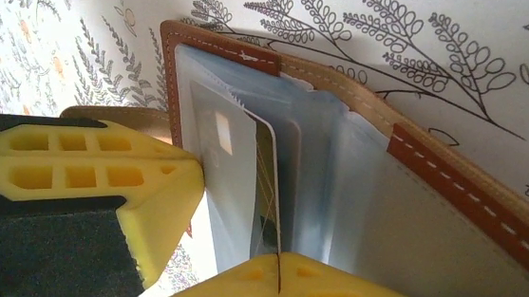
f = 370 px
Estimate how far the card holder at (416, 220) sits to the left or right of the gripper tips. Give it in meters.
Right by 0.029m.
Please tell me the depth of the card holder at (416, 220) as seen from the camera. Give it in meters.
0.079m.
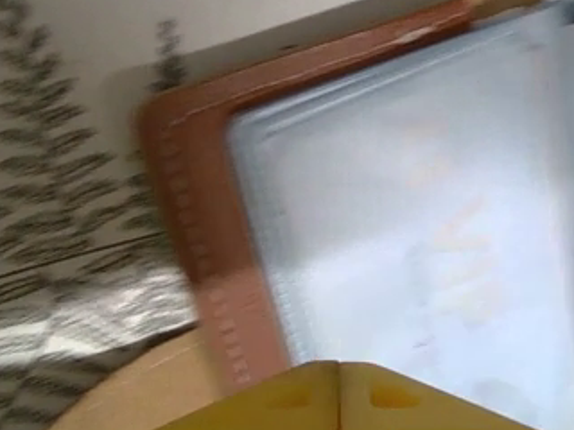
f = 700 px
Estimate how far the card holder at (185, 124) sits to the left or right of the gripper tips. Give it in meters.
Left by 0.023m.
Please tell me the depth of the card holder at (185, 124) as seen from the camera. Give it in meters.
0.105m.
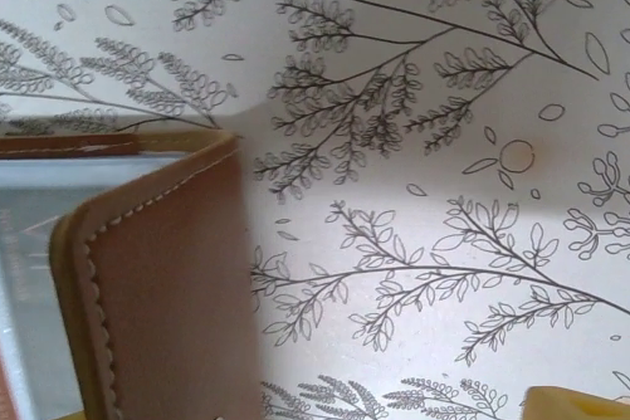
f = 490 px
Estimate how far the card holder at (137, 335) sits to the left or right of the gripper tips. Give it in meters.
Left by 0.034m.
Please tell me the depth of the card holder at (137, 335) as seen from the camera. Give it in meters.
0.077m.
